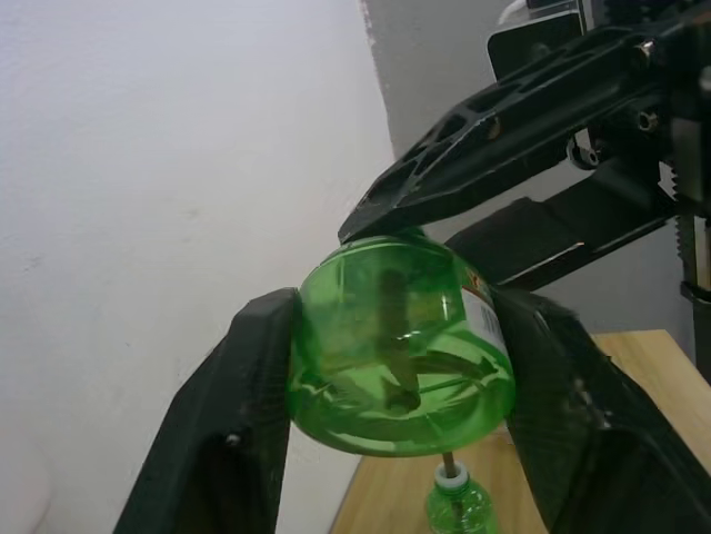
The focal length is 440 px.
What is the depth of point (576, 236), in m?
0.111
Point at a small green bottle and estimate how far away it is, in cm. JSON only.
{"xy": [460, 508], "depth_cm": 27.0}
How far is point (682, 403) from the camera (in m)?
0.365
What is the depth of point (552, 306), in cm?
7.9
